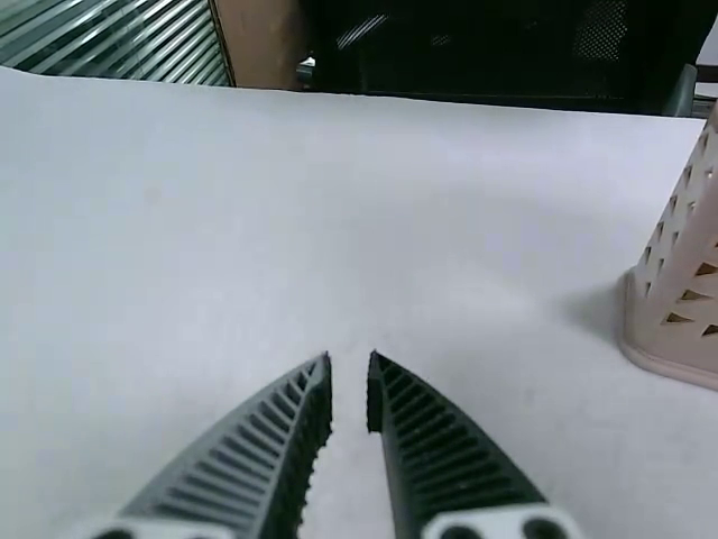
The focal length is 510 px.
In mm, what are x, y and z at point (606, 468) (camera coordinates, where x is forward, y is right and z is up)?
(230, 112, -89)

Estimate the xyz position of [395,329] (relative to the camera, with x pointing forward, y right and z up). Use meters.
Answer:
(0.289, 0.021, -0.033)

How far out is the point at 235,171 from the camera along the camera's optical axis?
40.5cm

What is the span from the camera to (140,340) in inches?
11.36

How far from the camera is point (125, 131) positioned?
1.490 feet

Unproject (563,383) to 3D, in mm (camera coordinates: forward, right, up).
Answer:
(261, 105, -58)

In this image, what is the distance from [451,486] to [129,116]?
48.6cm

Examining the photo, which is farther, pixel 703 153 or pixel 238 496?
pixel 703 153

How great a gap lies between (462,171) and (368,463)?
0.800 feet

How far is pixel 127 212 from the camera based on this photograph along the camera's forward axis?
1.219 ft

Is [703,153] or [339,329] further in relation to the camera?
[339,329]

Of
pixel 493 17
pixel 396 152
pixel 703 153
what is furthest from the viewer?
pixel 493 17

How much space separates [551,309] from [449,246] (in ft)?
0.25

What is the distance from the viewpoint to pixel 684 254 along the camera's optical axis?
8.66 inches

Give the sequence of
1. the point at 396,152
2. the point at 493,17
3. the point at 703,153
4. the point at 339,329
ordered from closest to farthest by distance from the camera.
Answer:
the point at 703,153 < the point at 339,329 < the point at 396,152 < the point at 493,17

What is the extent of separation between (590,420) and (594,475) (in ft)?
0.09

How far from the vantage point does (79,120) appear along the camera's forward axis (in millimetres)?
472

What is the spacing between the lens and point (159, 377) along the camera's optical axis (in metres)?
0.27

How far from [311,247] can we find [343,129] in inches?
5.93

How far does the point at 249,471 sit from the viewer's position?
0.09 m

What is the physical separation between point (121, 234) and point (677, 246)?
33.3 centimetres

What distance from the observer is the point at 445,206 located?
0.37 metres
